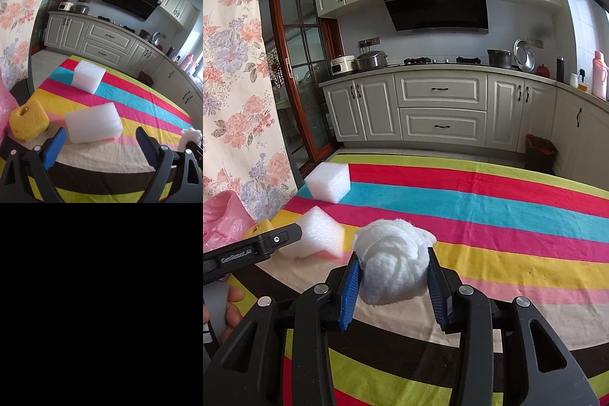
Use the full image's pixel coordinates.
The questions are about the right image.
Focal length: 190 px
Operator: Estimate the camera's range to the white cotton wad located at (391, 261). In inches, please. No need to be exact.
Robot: Approximately 4 in.
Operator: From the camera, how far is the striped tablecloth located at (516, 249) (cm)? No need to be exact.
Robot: Maybe 22 cm.
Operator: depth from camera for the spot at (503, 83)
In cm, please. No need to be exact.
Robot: Roughly 110 cm from the viewpoint.
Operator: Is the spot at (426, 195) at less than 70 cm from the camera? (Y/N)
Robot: Y
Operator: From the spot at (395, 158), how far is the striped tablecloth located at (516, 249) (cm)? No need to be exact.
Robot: They're about 32 cm apart.
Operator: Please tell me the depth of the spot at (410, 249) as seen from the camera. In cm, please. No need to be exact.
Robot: Close to 10 cm.
